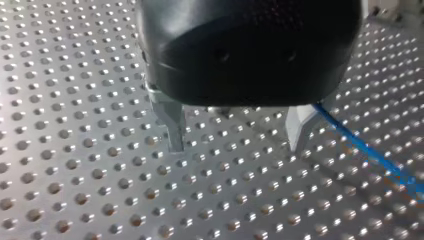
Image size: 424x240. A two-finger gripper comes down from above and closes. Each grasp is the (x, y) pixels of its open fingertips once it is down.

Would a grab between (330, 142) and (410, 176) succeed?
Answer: Yes

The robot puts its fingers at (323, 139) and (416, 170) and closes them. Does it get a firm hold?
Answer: Yes

